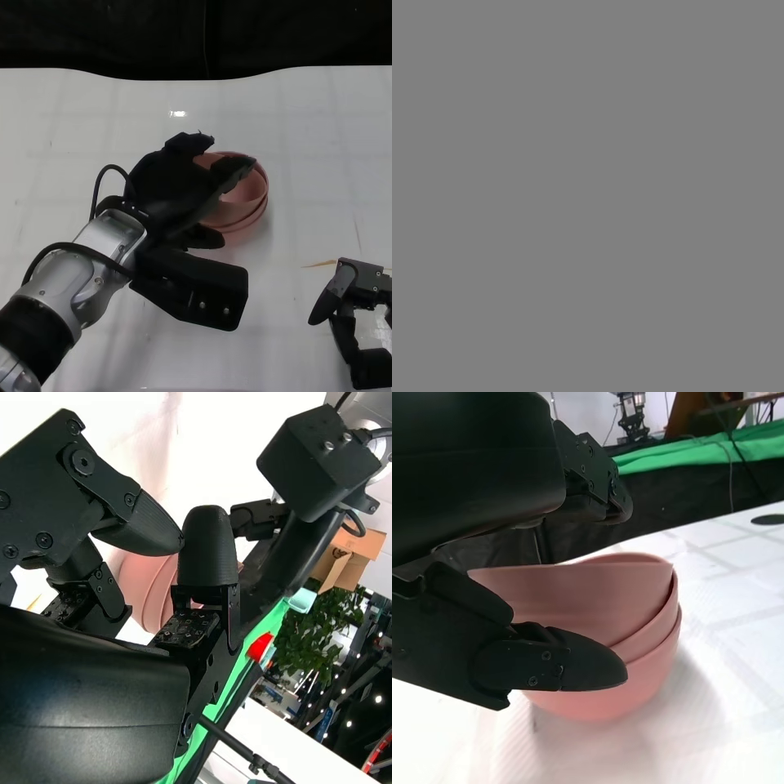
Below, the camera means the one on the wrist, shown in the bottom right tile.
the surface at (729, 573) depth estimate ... 368 millimeters
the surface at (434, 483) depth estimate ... 58 millimeters
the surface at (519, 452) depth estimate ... 71 millimeters
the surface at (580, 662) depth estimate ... 111 millimeters
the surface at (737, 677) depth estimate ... 220 millimeters
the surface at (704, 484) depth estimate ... 753 millimeters
